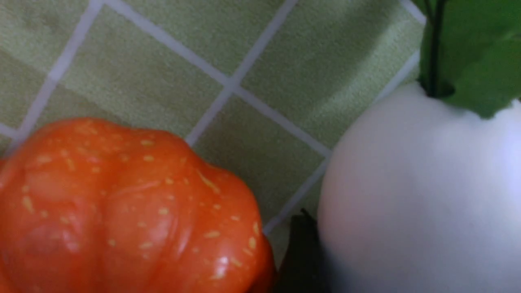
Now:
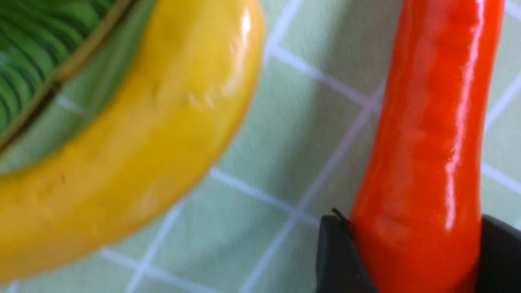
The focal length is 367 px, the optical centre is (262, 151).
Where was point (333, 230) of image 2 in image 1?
on the gripper
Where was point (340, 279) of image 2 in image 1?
on the gripper
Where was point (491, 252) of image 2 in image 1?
on the gripper
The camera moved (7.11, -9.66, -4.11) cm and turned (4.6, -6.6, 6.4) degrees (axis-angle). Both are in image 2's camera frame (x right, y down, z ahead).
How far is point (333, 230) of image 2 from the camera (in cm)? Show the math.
Same point in image 1: it moves with the camera, so can't triangulate
Estimated depth ≈ 10.3 cm
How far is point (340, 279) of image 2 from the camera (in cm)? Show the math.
Same point in image 1: it moves with the camera, so can't triangulate
Estimated depth ≈ 8.0 cm
